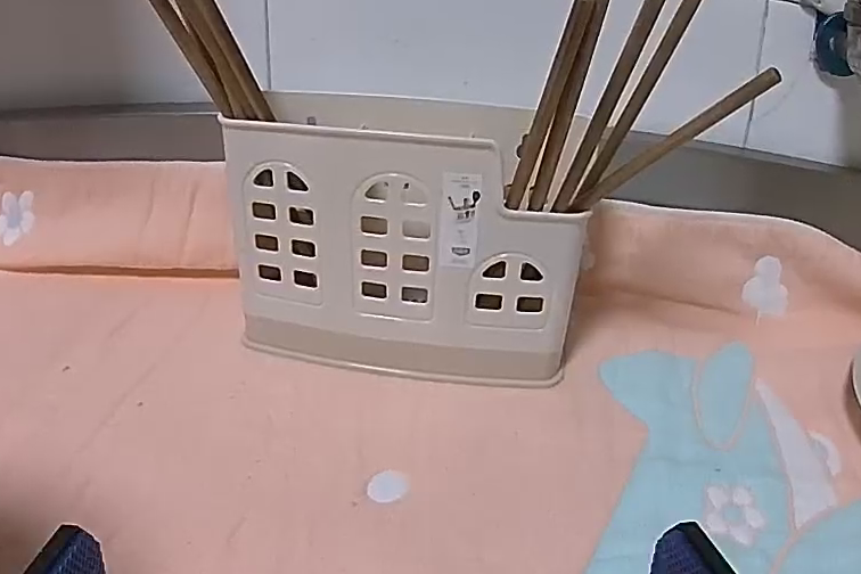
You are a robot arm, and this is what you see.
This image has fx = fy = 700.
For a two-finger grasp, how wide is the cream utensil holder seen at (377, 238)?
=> 18.6 centimeters
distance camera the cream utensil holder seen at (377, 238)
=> 35.5 centimeters
